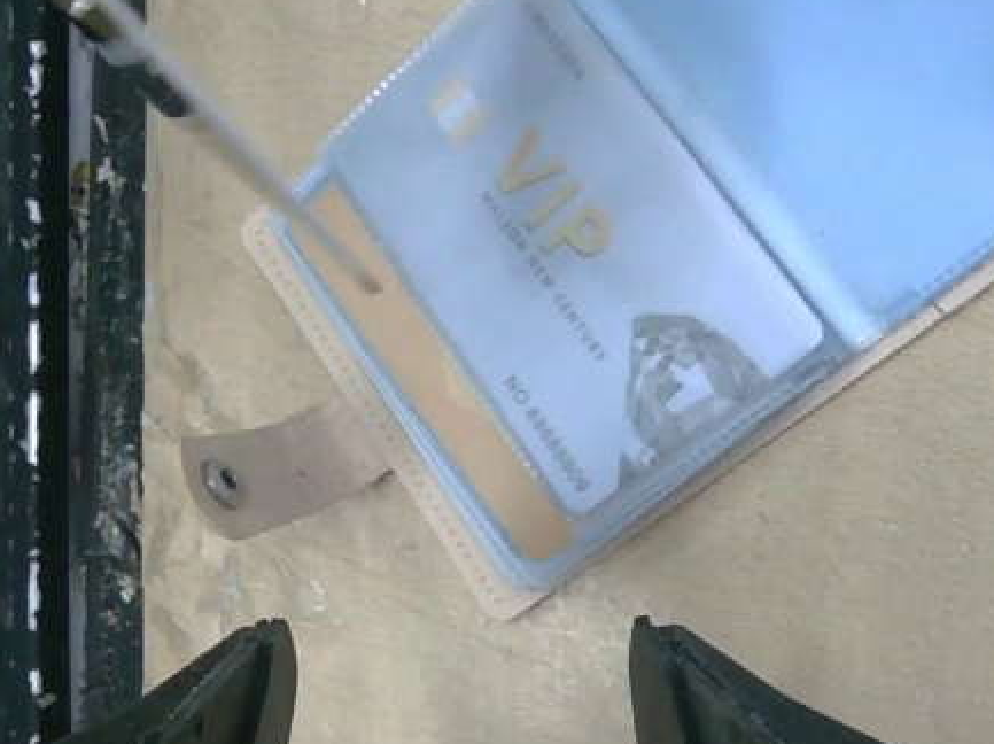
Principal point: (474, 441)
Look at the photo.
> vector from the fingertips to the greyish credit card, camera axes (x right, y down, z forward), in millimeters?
(26, -60, 31)
